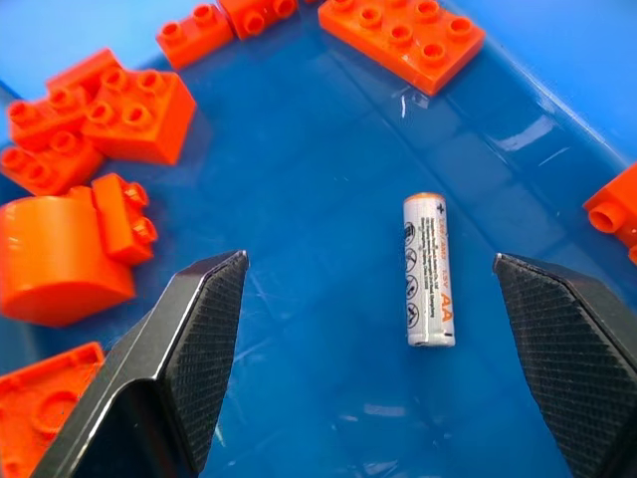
Operator: Is the battery at (428, 269) or the point at (368, 29) the nearer one?
Robot: the battery at (428, 269)
Operator: The point at (456, 244) — depth, in m?
Robot: roughly 0.134 m
Operator: How much extra distance from the camera does the point at (229, 100) have compared with the point at (349, 358), in m?
Robot: roughly 0.046 m
Operator: Range to the point at (60, 320), in m?
Robot: roughly 0.135 m
Operator: In this picture, how far from the camera is the point at (601, 163), in m?
Robot: roughly 0.136 m
Operator: How far off is the point at (567, 249) from whoever took this picture, in m?
Robot: roughly 0.128 m
